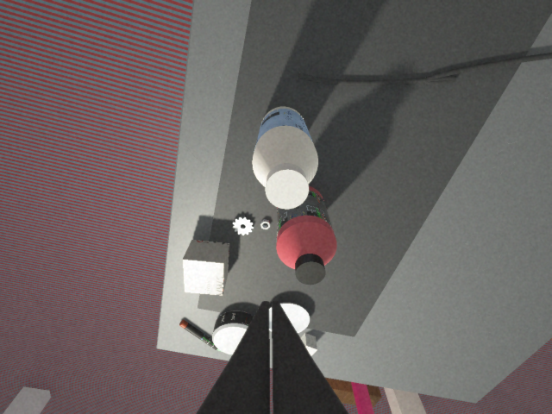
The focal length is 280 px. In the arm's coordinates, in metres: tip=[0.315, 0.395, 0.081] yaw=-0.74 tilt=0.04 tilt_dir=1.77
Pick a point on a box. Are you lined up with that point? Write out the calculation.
Box: at (205, 267)
Going straight down, the gripper lands at: (274, 190)
Offset right in the picture ≈ -0.100 m
Offset up in the picture ≈ -0.182 m
Picture right, in the arm's axes = (cos(yaw), sin(yaw)) = (cos(-0.74), sin(-0.74)) = (0.738, -0.674)
Picture up, in the arm's axes = (-sin(yaw), cos(yaw)) = (0.674, 0.738)
Move = offset right × picture right + offset up × picture up = -0.100 × (0.738, -0.674) + (-0.182) × (0.674, 0.738) = (-0.196, -0.067) m
Goal = tip + move = (0.315, 0.395) + (-0.196, -0.067) = (0.119, 0.328) m
Length of the move = √((-0.196)² + (-0.067)²) = 0.207 m
Lined up (within 0.02 m)? 0.207 ≥ 0.02, so no
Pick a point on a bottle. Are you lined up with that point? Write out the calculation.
Bottle: at (286, 152)
Going straight down, the gripper lands at: (274, 190)
Offset right in the picture ≈ 0.009 m
Offset up in the picture ≈ 0.019 m
Picture right, in the arm's axes = (cos(yaw), sin(yaw)) = (cos(-0.74), sin(-0.74)) = (0.738, -0.674)
Picture up, in the arm's axes = (-sin(yaw), cos(yaw)) = (0.674, 0.738)
Move = offset right × picture right + offset up × picture up = 0.009 × (0.738, -0.674) + 0.019 × (0.674, 0.738) = (0.019, 0.008) m
Goal = tip + move = (0.315, 0.395) + (0.019, 0.008) = (0.334, 0.403) m
Length of the move = √(0.019² + 0.008²) = 0.021 m
Lined up (within 0.02 m)? 0.021 ≥ 0.02, so no
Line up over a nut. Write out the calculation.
Nut: at (265, 222)
Going straight down, the gripper lands at: (274, 190)
Offset right in the picture ≈ -0.016 m
Offset up in the picture ≈ -0.131 m
Picture right, in the arm's axes = (cos(yaw), sin(yaw)) = (cos(-0.74), sin(-0.74)) = (0.738, -0.674)
Picture up, in the arm's axes = (-sin(yaw), cos(yaw)) = (0.674, 0.738)
Move = offset right × picture right + offset up × picture up = -0.016 × (0.738, -0.674) + (-0.131) × (0.674, 0.738) = (-0.100, -0.086) m
Goal = tip + move = (0.315, 0.395) + (-0.100, -0.086) = (0.215, 0.309) m
Length of the move = √((-0.100)² + (-0.086)²) = 0.132 m
Already lined up (within 0.02 m)? 0.132 ≥ 0.02, so no
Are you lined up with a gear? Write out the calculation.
Gear: at (245, 222)
Going straight down, the gripper lands at: (274, 190)
Offset right in the picture ≈ -0.045 m
Offset up in the picture ≈ -0.130 m
Picture right, in the arm's axes = (cos(yaw), sin(yaw)) = (cos(-0.74), sin(-0.74)) = (0.738, -0.674)
Picture up, in the arm's axes = (-sin(yaw), cos(yaw)) = (0.674, 0.738)
Move = offset right × picture right + offset up × picture up = -0.045 × (0.738, -0.674) + (-0.130) × (0.674, 0.738) = (-0.121, -0.066) m
Goal = tip + move = (0.315, 0.395) + (-0.121, -0.066) = (0.194, 0.329) m
Length of the move = √((-0.121)² + (-0.066)²) = 0.138 m
Lined up (within 0.02 m)? 0.138 ≥ 0.02, so no
